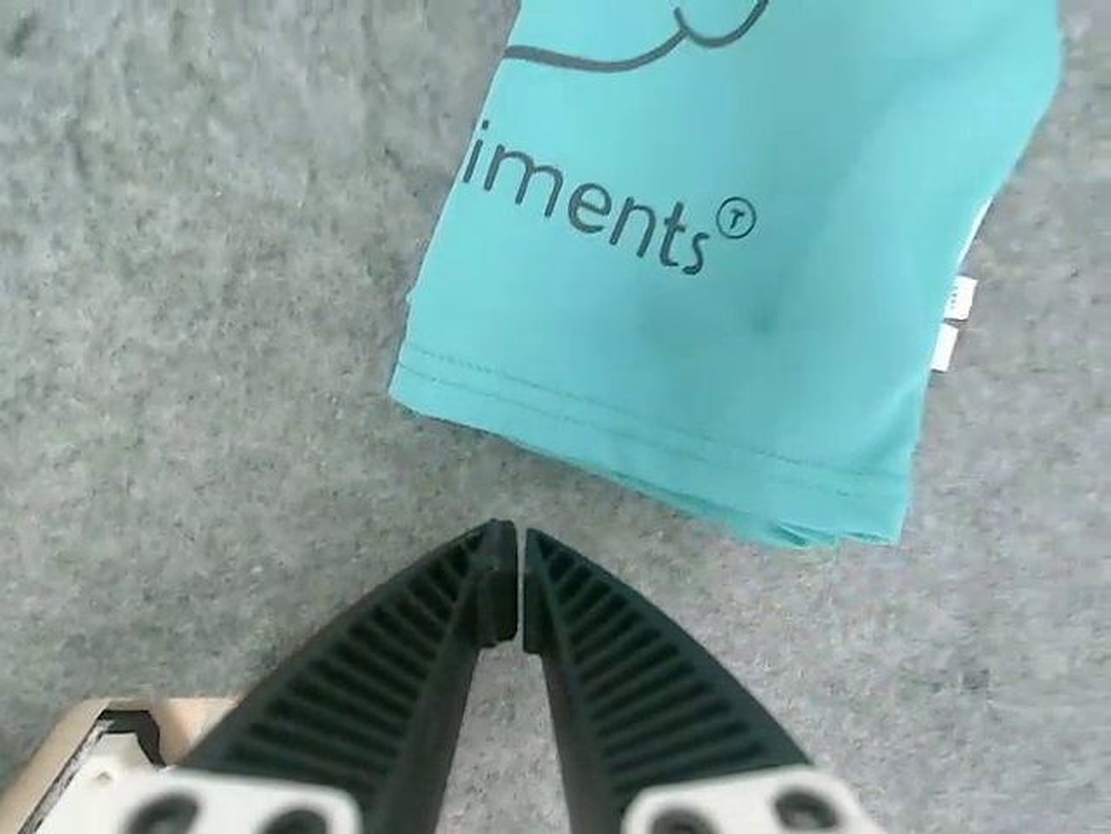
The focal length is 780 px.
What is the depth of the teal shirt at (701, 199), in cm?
21.8
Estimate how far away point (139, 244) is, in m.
0.238
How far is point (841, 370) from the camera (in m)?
0.218
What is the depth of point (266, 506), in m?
0.253
